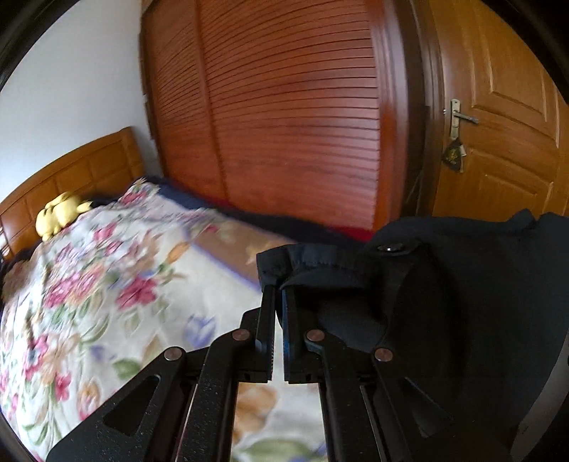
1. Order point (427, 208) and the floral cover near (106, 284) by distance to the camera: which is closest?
The floral cover near (106, 284).
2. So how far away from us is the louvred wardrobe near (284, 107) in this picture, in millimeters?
515 mm.
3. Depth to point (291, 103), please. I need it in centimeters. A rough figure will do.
50 cm.
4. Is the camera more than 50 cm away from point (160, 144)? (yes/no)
Yes.
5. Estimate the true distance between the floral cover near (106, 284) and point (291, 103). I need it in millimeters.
756 mm.
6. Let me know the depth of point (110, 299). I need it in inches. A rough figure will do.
18 in.
